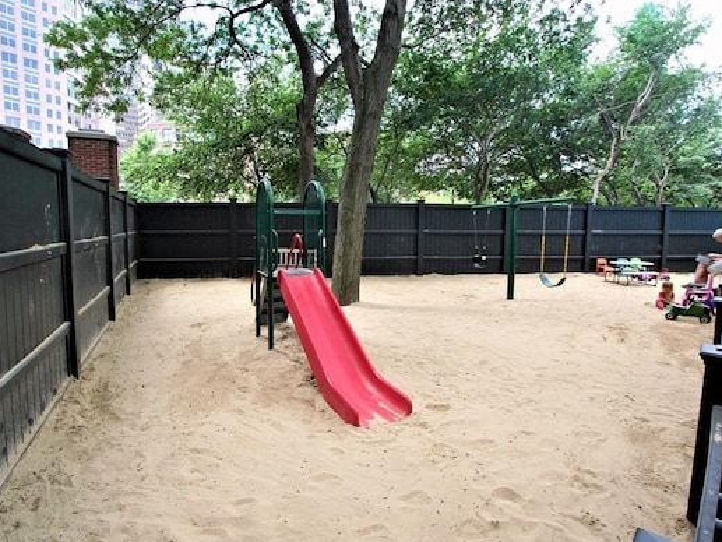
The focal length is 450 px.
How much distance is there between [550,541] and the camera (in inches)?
80.3

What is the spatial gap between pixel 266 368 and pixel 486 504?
2421 millimetres

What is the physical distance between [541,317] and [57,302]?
594 centimetres

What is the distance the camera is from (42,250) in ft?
9.89

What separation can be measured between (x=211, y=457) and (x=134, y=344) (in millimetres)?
2725

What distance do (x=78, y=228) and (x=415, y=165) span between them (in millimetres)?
16072

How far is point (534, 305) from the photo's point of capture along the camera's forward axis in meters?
7.62

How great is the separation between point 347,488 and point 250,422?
1071 mm

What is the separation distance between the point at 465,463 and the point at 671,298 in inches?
259

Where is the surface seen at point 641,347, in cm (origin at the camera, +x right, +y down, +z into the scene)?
(324, 88, 526)

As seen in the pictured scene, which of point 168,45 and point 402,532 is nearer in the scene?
point 402,532

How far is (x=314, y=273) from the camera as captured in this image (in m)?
4.94

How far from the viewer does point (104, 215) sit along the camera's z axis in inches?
221

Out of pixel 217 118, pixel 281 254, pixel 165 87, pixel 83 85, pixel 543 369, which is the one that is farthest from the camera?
pixel 217 118

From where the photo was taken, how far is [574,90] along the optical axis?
16091 mm

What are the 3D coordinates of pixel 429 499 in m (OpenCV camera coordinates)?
(0.35, 1.17, 2.33)

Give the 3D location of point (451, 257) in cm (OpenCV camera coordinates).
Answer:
(230, -34, 1144)

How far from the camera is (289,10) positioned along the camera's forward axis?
32.7 ft

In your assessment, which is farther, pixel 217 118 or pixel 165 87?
pixel 217 118

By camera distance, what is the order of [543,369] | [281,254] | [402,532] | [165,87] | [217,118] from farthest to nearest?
[217,118], [165,87], [281,254], [543,369], [402,532]

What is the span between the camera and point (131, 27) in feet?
32.5

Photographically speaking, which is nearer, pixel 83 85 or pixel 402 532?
pixel 402 532

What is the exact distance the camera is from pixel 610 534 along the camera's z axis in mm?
2093
